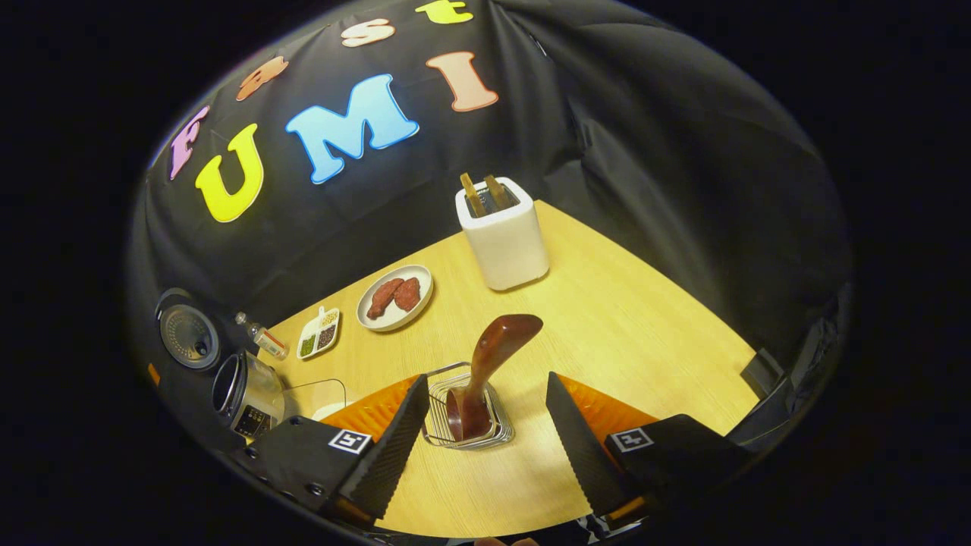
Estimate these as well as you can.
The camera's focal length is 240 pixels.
From the image, the width of the white toaster at (503,231) is estimated at 110 mm.
For the white toaster at (503,231) versus the dark brown wooden spoon at (490,363), closer to the camera is the dark brown wooden spoon.
